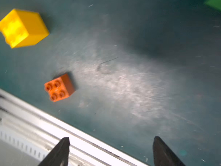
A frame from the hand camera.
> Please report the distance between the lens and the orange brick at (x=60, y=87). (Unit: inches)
7.4 in
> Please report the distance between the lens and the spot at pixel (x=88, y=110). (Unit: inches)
8.5 in
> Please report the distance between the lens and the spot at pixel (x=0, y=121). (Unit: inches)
10.8 in
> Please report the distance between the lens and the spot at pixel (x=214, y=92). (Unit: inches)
6.4 in
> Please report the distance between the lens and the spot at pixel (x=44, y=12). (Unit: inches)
6.8 in
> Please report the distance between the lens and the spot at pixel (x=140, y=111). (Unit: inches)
7.7 in
